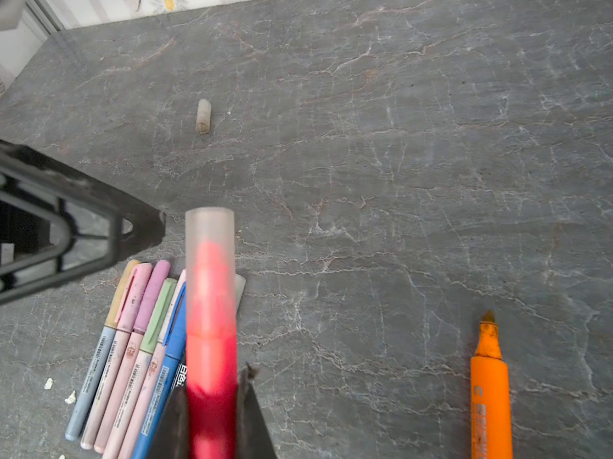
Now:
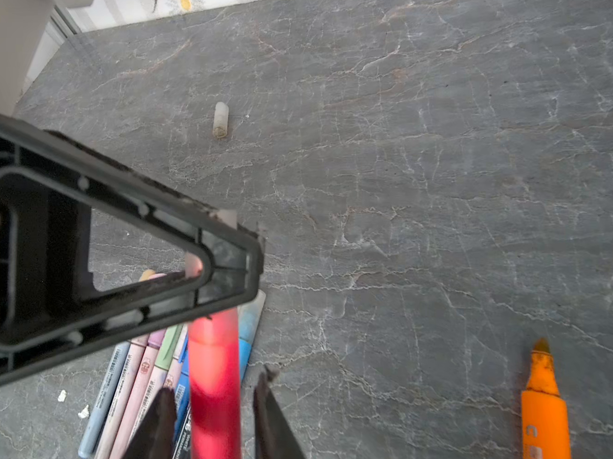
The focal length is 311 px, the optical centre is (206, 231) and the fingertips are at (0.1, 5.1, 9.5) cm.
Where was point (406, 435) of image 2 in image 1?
[371, 402]
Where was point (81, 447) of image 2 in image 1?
[67, 431]
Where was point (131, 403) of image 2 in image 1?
[117, 386]
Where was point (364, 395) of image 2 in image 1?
[335, 368]
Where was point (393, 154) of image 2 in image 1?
[363, 148]
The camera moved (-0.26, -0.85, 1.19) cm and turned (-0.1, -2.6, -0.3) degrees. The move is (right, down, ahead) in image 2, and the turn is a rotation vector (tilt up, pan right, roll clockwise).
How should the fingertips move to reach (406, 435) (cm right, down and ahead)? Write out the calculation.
In image 1: (371, 402)
Lens distortion: small
Without the rotation = (371, 402) rotated by (0.1, 2.6, 0.3) degrees = (388, 407)
Shift in y = 407 - 435 = -28 px
Pixels from centre = 407 - 231 = 176 px
Depth = (focal length * move down - pixels from centre * move ahead) / shift = (311 * (-0.85) - 176 * 1.19) / (-28) = (-264.35 - 209.44) / (-28) = -473.79 / (-28) = 16.9 cm
Right of the camera ~ 10.9 cm
Down from the camera ~ 10.4 cm
Offset = (right, down, depth) - fingertips = (10.9, 10.4, 16.9) - (0.1, 5.1, 9.5) = (10.8, 5.3, 7.4) cm
Between the fingers? no
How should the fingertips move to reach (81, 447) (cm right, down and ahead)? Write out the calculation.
In image 1: (67, 431)
Lens distortion: small
Without the rotation = (67, 431) rotated by (0.1, 2.6, 0.3) degrees = (83, 426)
Shift in y = 426 - 447 = -21 px
Pixels from centre = 426 - 231 = 195 px
Depth = (focal length * move down - pixels from centre * move ahead) / shift = (311 * (-0.85) - 195 * 1.19) / (-21) = (-264.35 - 232.05) / (-21) = -496.4 / (-21) = 23.6 cm
Right of the camera ~ -9.6 cm
Down from the camera ~ 15.3 cm
Offset = (right, down, depth) - fingertips = (-9.6, 15.3, 23.6) - (0.1, 5.1, 9.5) = (-9.7, 10.2, 14.1) cm
Between the fingers? no
